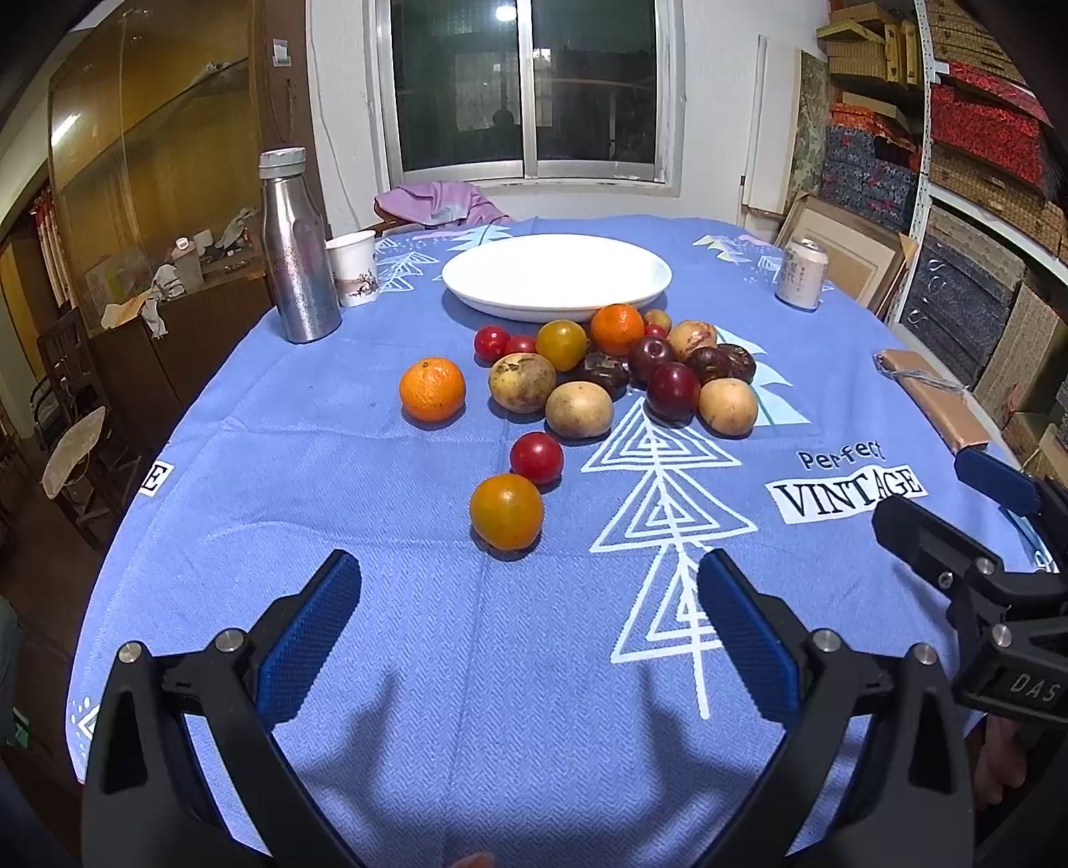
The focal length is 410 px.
Which direction, left or right, should a viewer glance to move from the drink can at (802,272) over to the round tan fruit at (524,378) in this picture? -> left
If the frame were rotated by two half-turns, where would the orange at (432,387) sit relative to the drink can at (802,272), left or right? -> left
Would the orange at (432,387) need a longer hook than the drink can at (802,272) to pull it in to the camera? -> no
